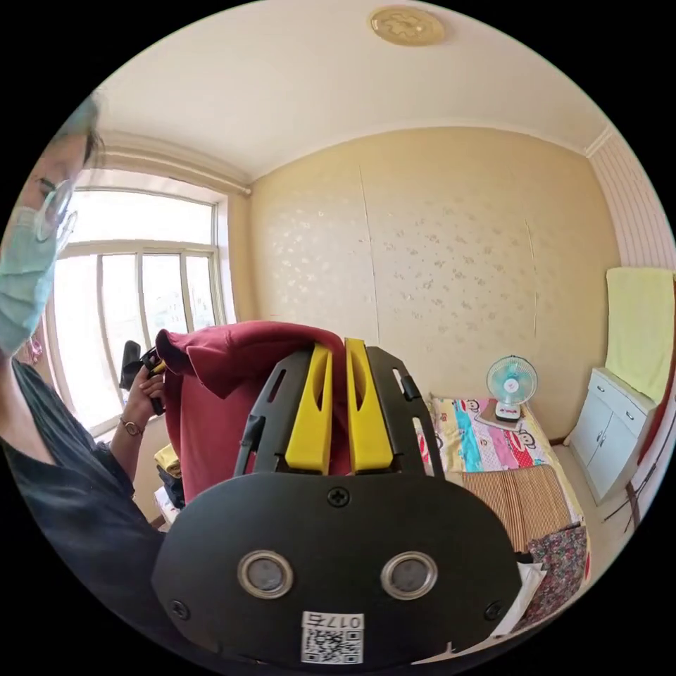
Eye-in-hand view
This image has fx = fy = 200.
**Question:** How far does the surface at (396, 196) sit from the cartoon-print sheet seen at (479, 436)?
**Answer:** 6.8 ft

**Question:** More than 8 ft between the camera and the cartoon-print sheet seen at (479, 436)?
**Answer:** no

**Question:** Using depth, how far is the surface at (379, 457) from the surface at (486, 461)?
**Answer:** 5.1 ft

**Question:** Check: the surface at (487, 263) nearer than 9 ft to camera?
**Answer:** yes

